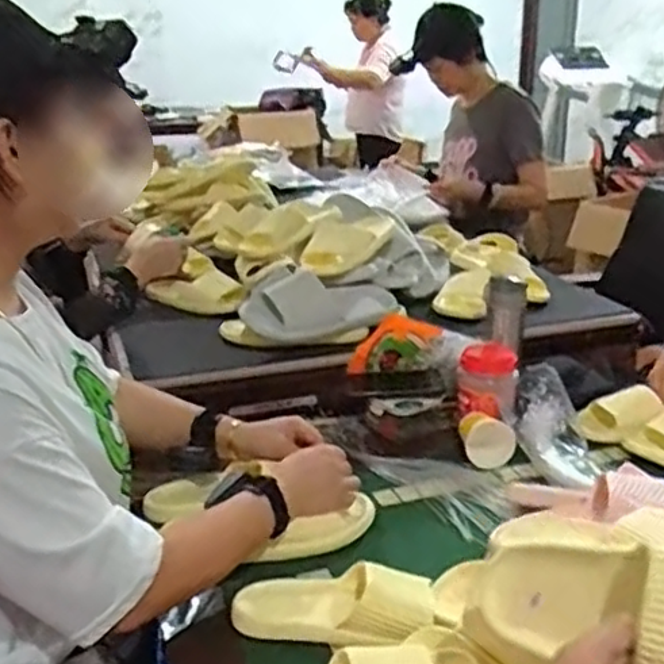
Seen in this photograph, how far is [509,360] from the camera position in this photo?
1.196 metres

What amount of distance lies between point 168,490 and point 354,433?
1.107 ft

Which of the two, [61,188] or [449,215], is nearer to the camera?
[61,188]

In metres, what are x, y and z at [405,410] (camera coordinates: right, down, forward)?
(0.107, 0.115, 1.177)

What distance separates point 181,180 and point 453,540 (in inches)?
47.31

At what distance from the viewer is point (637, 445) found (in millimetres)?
1128

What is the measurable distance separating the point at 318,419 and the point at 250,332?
7.11 inches

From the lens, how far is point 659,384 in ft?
3.967

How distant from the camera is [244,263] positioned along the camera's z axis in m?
1.454

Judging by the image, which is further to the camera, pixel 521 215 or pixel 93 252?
pixel 521 215

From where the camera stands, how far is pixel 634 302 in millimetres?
1830

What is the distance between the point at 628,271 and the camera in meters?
1.842

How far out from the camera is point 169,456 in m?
1.047

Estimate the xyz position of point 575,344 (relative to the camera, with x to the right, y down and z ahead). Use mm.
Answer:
(414, 21, 1360)

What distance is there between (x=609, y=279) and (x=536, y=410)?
2.745 ft

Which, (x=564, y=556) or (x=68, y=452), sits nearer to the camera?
(x=564, y=556)

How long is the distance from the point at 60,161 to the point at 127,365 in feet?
1.726

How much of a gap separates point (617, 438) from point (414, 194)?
3.678ft

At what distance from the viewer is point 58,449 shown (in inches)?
29.31

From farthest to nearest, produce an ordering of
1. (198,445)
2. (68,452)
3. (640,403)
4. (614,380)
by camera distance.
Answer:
(614,380)
(640,403)
(198,445)
(68,452)

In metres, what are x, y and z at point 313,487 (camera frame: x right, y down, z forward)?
(-0.022, 0.184, 0.946)

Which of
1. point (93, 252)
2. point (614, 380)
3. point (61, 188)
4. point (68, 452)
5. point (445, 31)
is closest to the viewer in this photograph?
point (68, 452)

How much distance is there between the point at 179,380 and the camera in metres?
1.220
